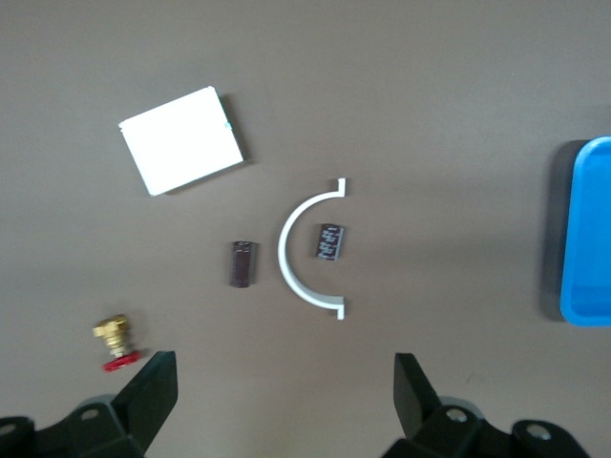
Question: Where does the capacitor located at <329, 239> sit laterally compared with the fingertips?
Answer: 0.039 m right or so.

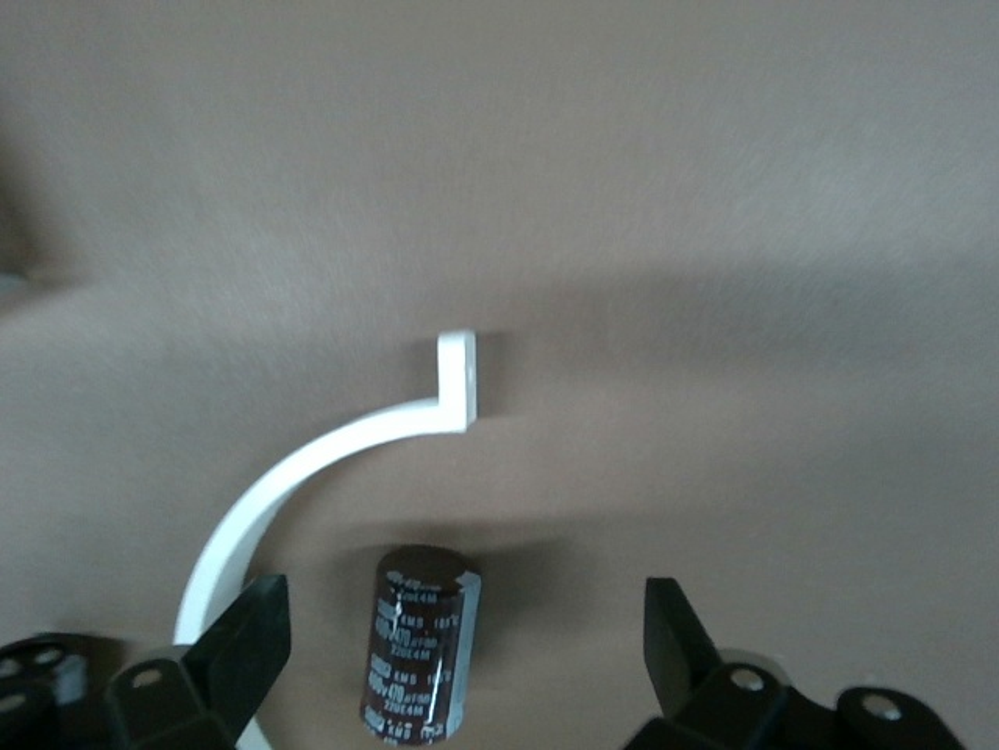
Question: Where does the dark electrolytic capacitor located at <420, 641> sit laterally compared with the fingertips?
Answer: 0.012 m left or so.

